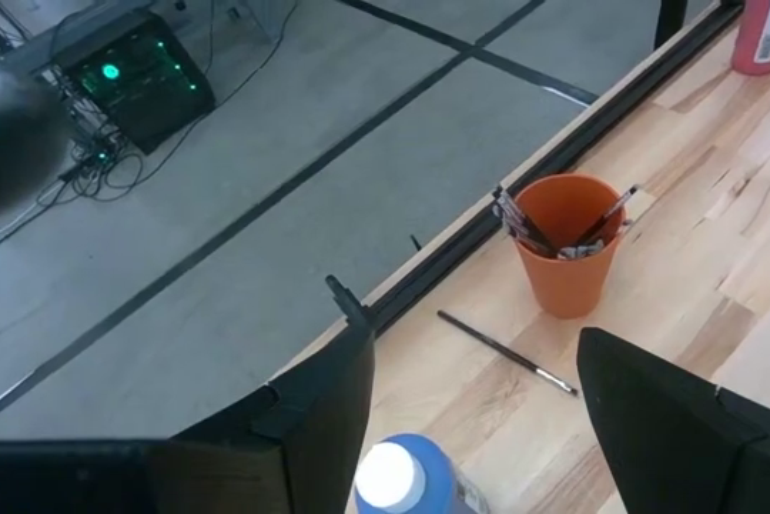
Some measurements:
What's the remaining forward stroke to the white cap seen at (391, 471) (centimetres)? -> 6.1 centimetres
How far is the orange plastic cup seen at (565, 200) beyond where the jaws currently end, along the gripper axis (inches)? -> 10.3 inches
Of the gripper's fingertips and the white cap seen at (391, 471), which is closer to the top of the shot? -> the gripper's fingertips
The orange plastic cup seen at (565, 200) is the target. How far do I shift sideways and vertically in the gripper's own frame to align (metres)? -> right 0.084 metres, down 0.023 metres
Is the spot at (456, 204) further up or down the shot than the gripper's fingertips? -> up
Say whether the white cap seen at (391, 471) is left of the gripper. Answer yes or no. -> yes
